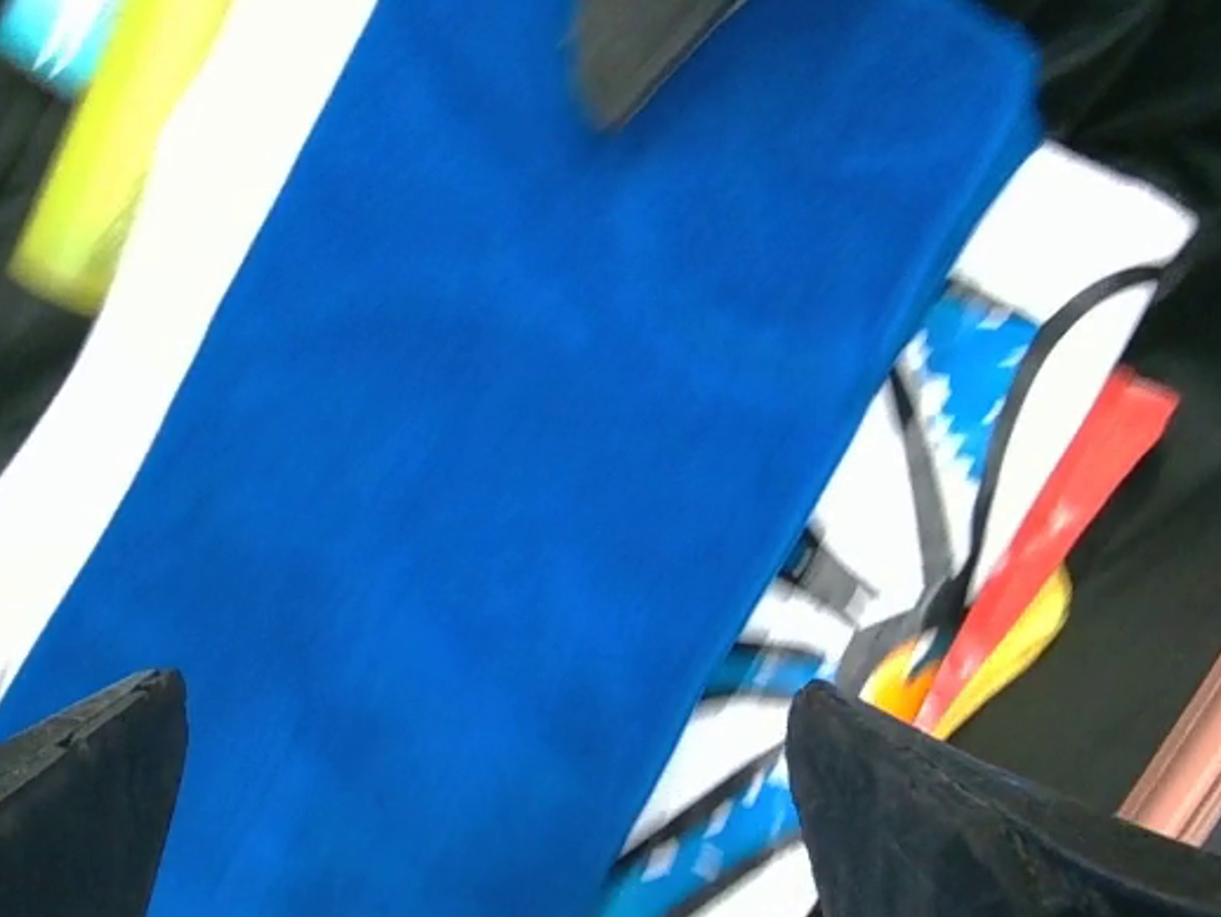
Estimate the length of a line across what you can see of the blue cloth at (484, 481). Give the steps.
True size ≈ 14.4 cm
Opposite edges: (213, 326), (739, 627)
Size in the image = √((739 - 213)² + (627 - 326)²) = 606 px
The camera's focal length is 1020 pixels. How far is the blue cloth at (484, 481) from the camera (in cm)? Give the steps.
Distance = focal length · true size / size in the image = 1020 · 14.4 / 606 = 24.2 cm
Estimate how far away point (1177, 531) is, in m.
0.250
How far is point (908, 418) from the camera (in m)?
0.229
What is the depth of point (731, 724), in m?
0.229
